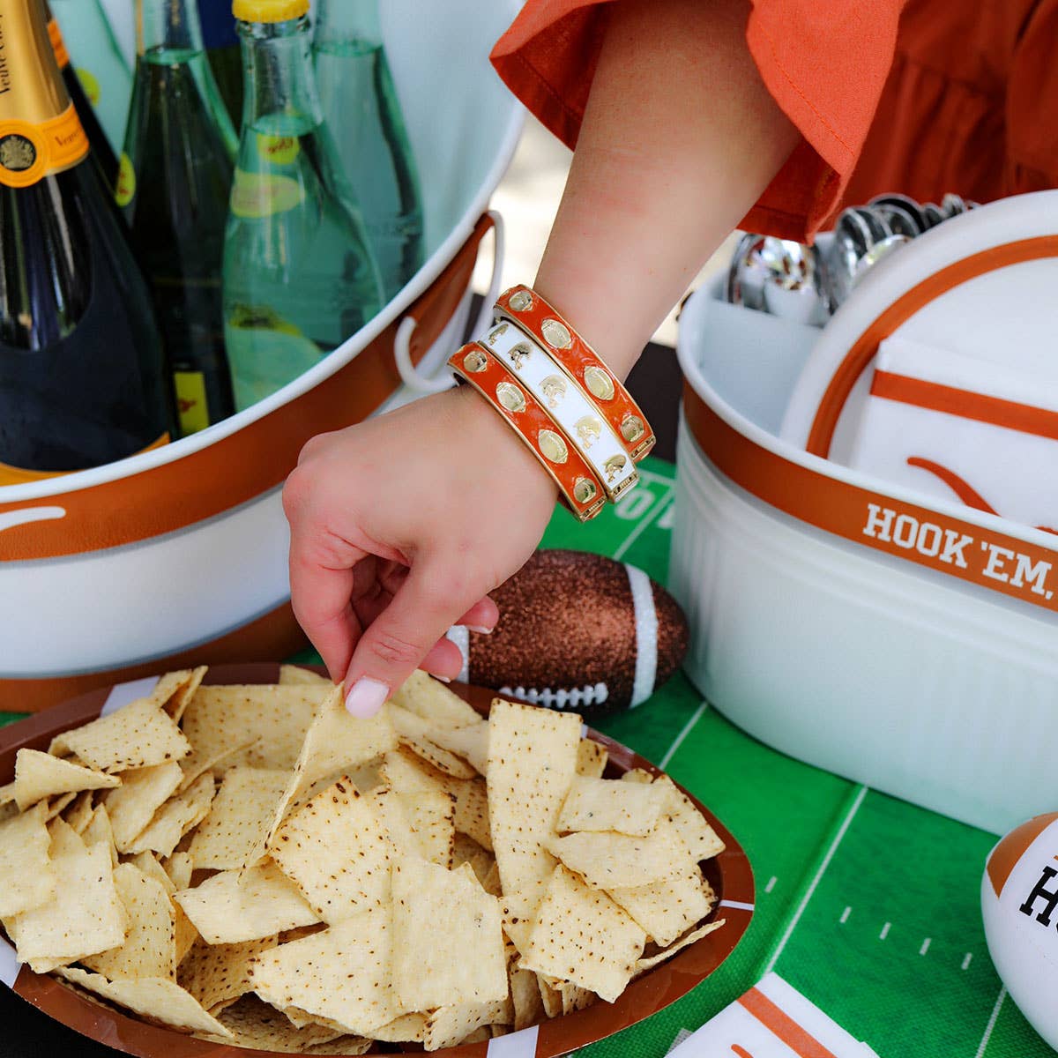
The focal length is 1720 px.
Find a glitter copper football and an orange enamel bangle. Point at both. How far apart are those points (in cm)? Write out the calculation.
Glitter copper football: at (577, 635), depth ≈ 65.0 cm
Orange enamel bangle: at (531, 428), depth ≈ 50.0 cm
Offset in the image plane ≈ 7.1 cm
Depth offset = 65.0 − 50.0 = 15.0 cm
Distance = √(offset in the image plane² + depth offset²) = √(7.1² + 15.0²) = 16.6 cm
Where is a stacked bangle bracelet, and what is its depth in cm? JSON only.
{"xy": [559, 401], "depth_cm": 50.3}
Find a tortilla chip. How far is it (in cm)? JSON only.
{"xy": [527, 785], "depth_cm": 57.2}
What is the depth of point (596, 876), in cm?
54.5
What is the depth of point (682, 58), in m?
0.493
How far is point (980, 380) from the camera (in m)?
0.585
